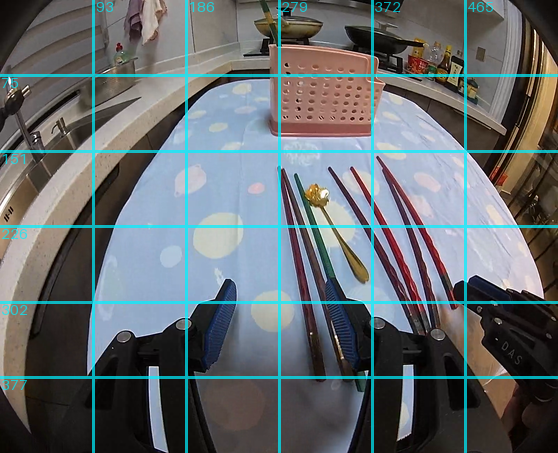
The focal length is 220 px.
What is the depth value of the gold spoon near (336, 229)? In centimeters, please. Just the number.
21.1

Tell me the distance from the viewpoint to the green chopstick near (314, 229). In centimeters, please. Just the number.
20.7

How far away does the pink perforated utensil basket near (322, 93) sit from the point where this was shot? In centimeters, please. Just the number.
27.1

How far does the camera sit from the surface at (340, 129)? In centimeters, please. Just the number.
32.5

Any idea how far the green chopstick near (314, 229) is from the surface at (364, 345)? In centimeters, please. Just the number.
14.5

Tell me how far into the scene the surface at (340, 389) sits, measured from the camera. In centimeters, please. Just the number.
11.9

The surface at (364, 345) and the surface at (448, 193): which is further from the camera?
surface at (448, 193)

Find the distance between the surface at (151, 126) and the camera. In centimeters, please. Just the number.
32.3

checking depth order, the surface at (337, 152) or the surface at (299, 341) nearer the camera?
surface at (299, 341)

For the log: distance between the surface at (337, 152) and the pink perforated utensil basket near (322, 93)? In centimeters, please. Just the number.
9.3

